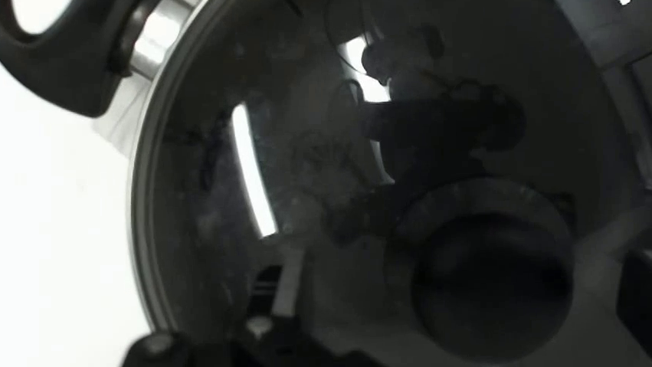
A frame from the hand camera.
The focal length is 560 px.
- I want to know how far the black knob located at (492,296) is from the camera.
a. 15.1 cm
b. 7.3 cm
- a
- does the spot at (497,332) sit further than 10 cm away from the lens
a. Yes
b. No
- a
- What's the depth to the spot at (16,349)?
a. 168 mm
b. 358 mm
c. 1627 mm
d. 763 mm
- b
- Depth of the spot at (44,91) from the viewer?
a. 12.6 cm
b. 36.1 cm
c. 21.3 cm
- c
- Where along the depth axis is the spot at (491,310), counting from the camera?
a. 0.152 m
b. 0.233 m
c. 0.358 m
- a
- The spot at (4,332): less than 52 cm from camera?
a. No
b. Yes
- b
